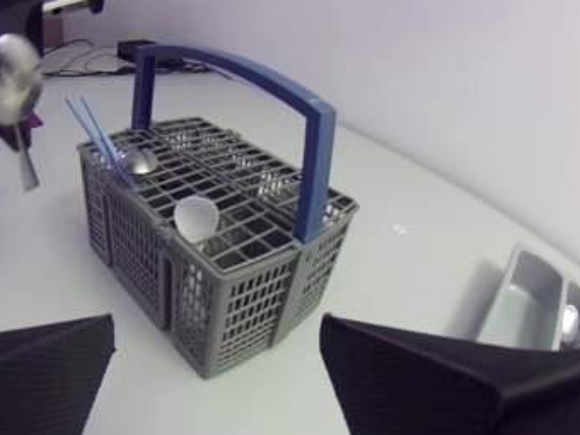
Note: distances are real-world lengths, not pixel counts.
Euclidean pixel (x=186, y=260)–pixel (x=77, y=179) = 34.2 cm.
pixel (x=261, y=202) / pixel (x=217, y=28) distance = 93.6 cm.
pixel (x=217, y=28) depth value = 102.4 cm.
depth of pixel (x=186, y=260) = 23.8 cm.
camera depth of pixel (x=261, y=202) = 28.2 cm.
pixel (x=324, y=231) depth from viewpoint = 27.1 cm.
